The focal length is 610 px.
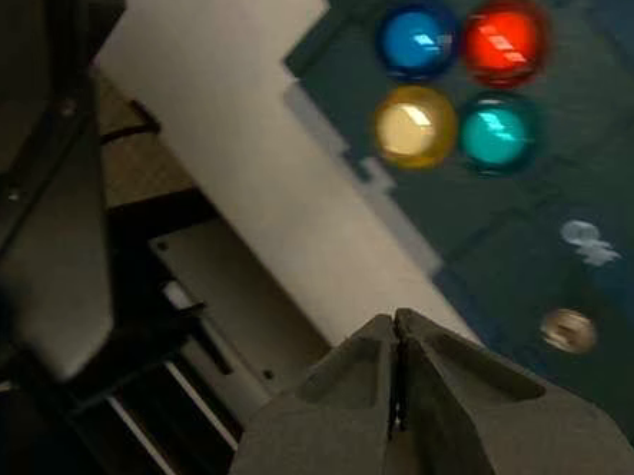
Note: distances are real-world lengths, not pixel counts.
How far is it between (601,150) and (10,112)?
9.67 inches

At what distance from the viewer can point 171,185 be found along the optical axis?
58.8cm

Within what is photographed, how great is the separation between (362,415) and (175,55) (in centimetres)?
35.4

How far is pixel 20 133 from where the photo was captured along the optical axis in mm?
293

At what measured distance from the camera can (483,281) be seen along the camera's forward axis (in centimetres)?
24.3

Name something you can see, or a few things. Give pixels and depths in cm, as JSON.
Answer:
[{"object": "bottom switch", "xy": [570, 331], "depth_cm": 23.0}]

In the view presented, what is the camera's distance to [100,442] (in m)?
0.354

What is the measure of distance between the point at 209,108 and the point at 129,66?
7.1 centimetres

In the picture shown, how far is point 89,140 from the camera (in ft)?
0.959

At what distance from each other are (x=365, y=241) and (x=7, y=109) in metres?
0.193

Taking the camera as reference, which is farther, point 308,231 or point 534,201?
point 308,231

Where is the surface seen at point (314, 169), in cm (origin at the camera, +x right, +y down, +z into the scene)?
(-0.1, -4.1, 36.4)

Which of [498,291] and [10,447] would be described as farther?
[10,447]

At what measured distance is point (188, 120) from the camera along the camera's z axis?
401 millimetres

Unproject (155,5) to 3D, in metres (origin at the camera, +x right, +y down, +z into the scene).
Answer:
(-0.103, -0.150, 0.395)

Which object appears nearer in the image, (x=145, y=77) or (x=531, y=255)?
(x=531, y=255)

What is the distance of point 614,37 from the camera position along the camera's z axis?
204mm

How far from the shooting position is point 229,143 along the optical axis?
38.9 cm
